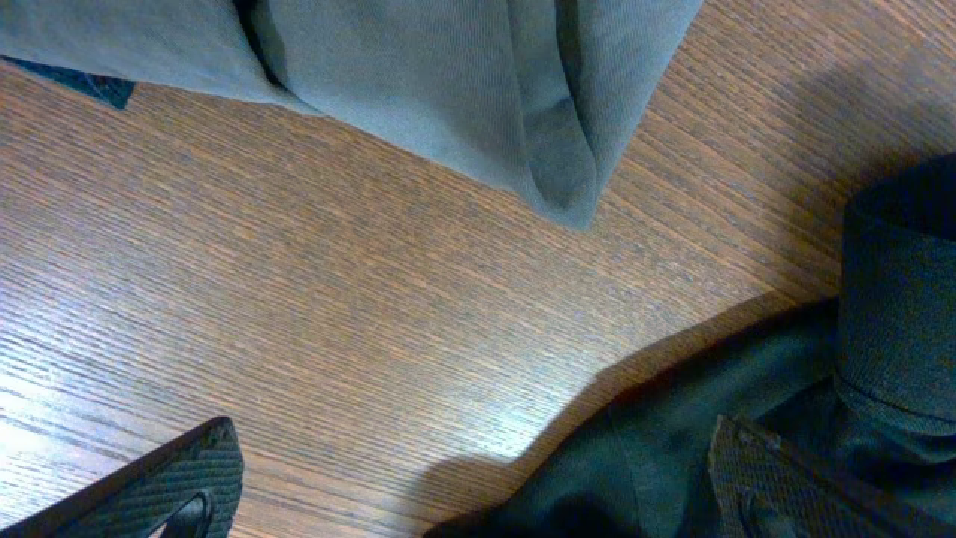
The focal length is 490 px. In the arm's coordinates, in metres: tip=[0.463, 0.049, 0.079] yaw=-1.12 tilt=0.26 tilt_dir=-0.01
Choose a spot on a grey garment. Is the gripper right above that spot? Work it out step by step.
Grey garment: at (502, 87)
Where the gripper would land: (449, 307)
Offset right in the image ≈ 0.007 m
Offset up in the image ≈ 0.069 m
Image right, in the arm's axes = (cos(yaw), sin(yaw)) = (cos(-1.12), sin(-1.12)) = (0.436, -0.900)
Image up, in the arm's axes = (-sin(yaw), cos(yaw)) = (0.900, 0.436)
Move = offset right × image right + offset up × image up = 0.007 × (0.436, -0.900) + 0.069 × (0.900, 0.436) = (0.065, 0.024) m
Target = tip + move = (0.463, 0.049) + (0.065, 0.024) = (0.528, 0.073) m
Length of the move = √(0.065² + 0.024²) = 0.069 m
Lined up (within 0.02 m)? 0.069 ≥ 0.02, so no
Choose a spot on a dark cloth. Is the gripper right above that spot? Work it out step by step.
Dark cloth: at (838, 372)
Where the gripper would land: (449, 307)
Offset right in the image ≈ 0.148 m
Offset up in the image ≈ -0.024 m
Image right, in the arm's axes = (cos(yaw), sin(yaw)) = (cos(-1.12), sin(-1.12)) = (0.436, -0.900)
Image up, in the arm's axes = (-sin(yaw), cos(yaw)) = (0.900, 0.436)
Move = offset right × image right + offset up × image up = 0.148 × (0.436, -0.900) + (-0.024) × (0.900, 0.436) = (0.043, -0.144) m
Target = tip + move = (0.463, 0.049) + (0.043, -0.144) = (0.506, -0.095) m
Length of the move = √(0.043² + (-0.144)²) = 0.150 m
Lined up (within 0.02 m)? 0.150 ≥ 0.02, so no
